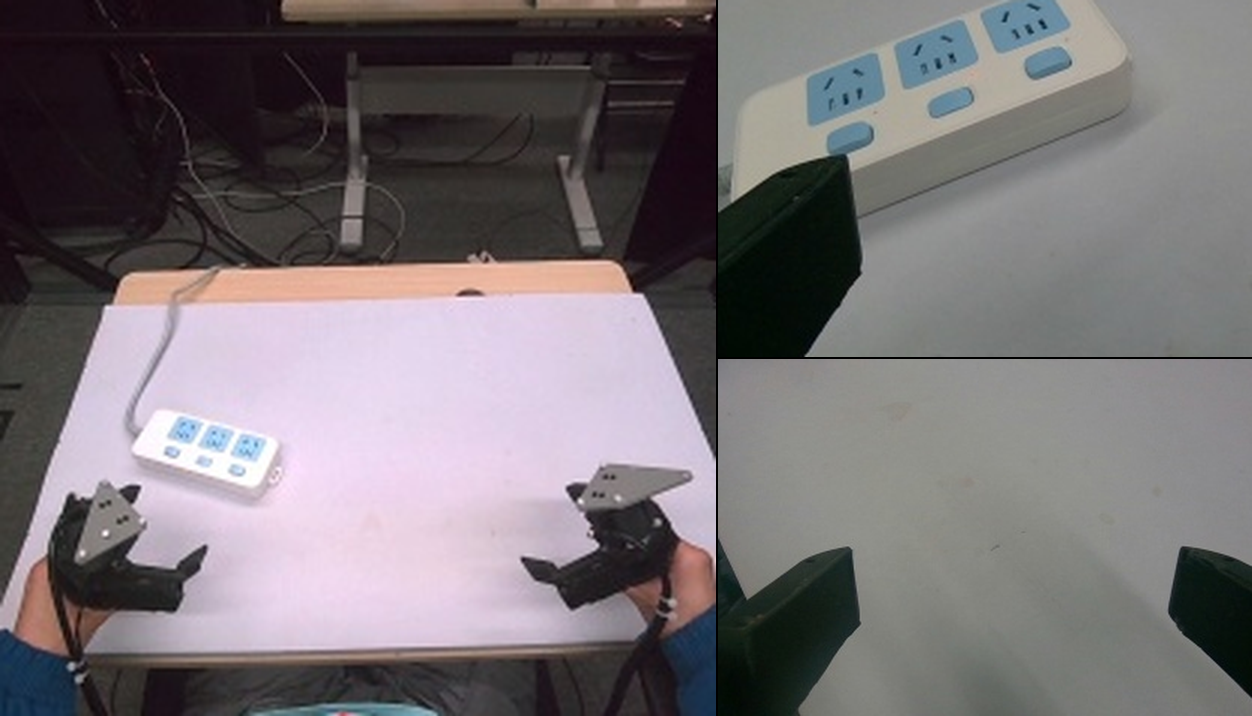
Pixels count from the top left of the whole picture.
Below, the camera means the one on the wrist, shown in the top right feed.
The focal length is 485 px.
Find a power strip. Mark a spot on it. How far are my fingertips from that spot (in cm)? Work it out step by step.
Where the fingertips would meet: pixel (1100, 176), depth ≈ 11.2 cm
Power strip: pixel (933, 87), depth ≈ 19.8 cm
Ahead = object depth − fingertip depth = 19.8 − 11.2 = 8.6 cm
Right of the fingertips ≈ -6.1 cm
Down from the fingertips ≈ -3.5 cm
Distance = √(ahead² + right² + down²) = √(8.6² + (-6.1)² + (-3.5)²) = 11.1 cm
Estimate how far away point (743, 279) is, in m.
0.063
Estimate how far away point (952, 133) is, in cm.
18.4
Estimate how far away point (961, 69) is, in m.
0.202
